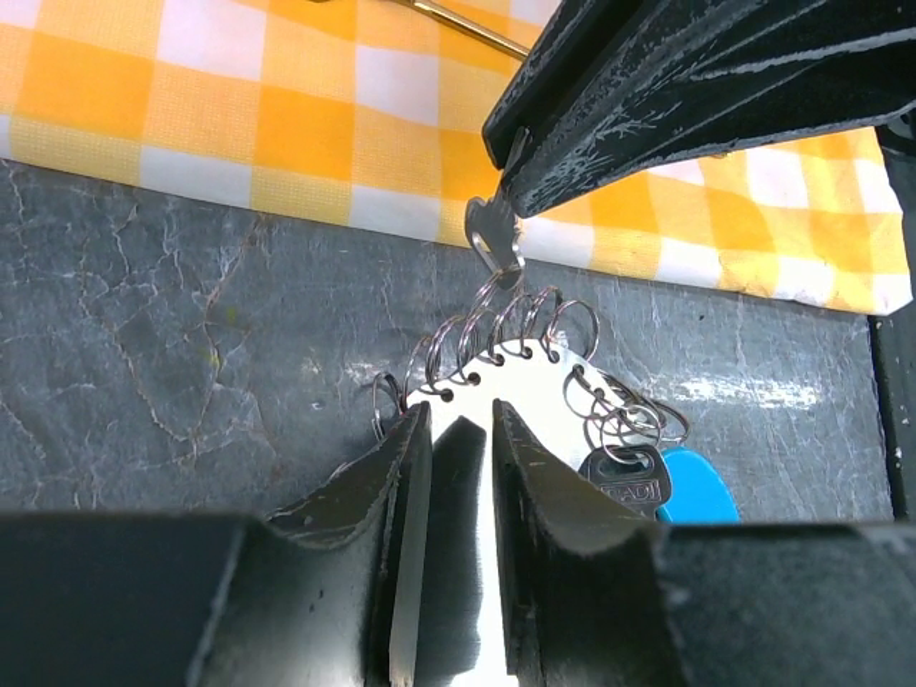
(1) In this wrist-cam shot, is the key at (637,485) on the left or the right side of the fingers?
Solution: right
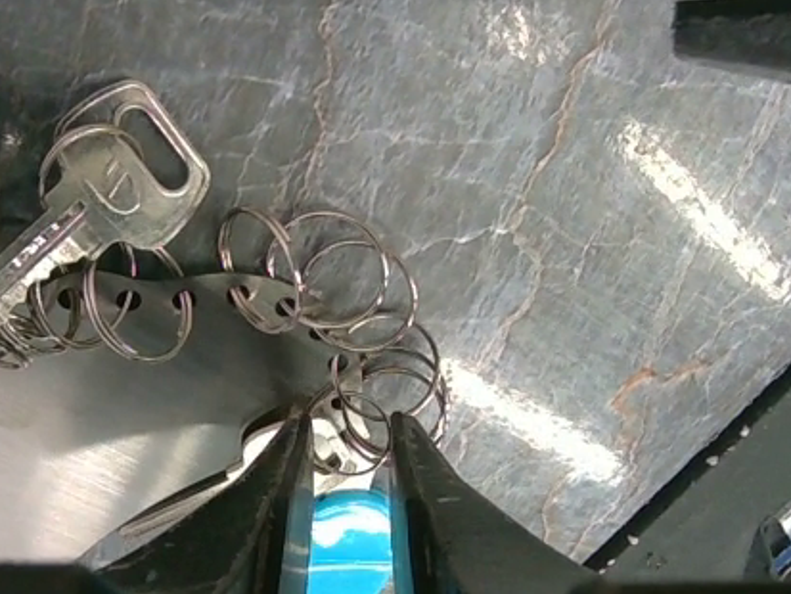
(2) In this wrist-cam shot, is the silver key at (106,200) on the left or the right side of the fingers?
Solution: left
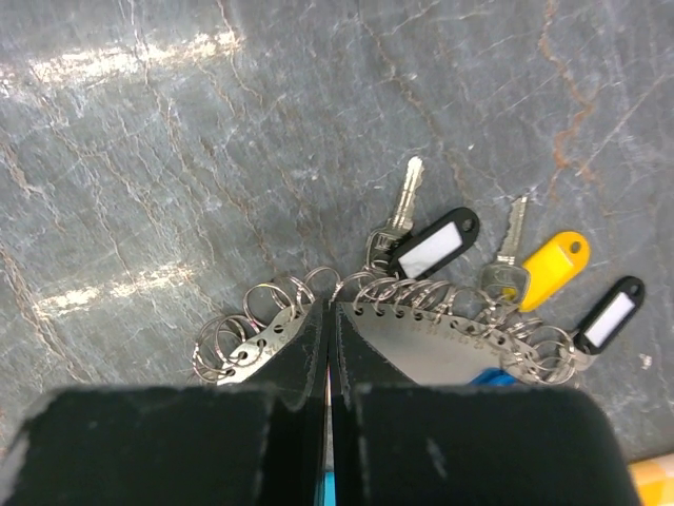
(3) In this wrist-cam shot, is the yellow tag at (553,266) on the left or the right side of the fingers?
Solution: right
